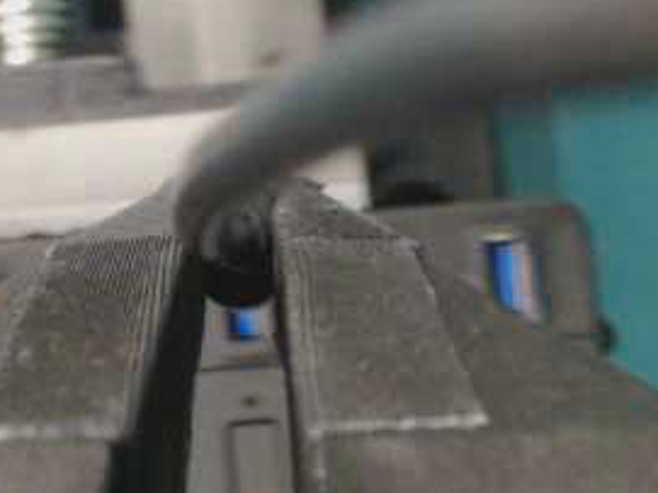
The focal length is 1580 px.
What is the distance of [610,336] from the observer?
10.49 inches

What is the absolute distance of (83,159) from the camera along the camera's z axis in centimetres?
24.4

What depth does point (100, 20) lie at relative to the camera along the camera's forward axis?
0.980 ft

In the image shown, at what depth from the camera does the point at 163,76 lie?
0.272 metres

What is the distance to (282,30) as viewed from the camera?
0.902 feet

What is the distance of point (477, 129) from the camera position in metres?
0.296

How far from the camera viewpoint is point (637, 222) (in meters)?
0.308

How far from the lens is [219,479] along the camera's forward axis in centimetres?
24.0

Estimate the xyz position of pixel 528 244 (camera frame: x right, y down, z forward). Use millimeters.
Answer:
(31, 0, 249)

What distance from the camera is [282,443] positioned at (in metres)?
0.242

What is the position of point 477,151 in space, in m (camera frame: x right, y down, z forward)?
(0.028, -0.018, 0.295)

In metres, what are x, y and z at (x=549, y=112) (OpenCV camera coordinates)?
(0.043, -0.026, 0.309)
